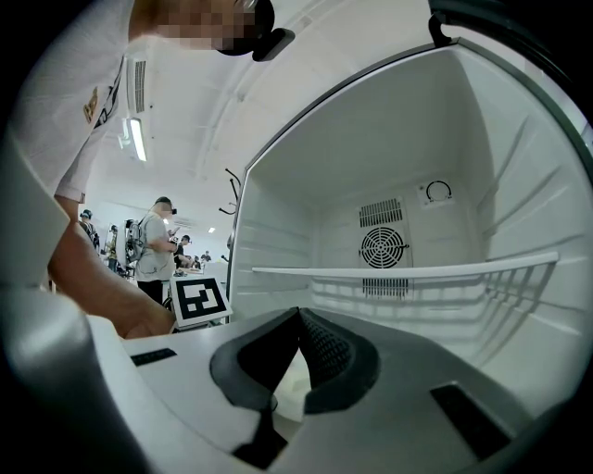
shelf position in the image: <408, 271>
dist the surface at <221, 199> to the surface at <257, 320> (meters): 6.129
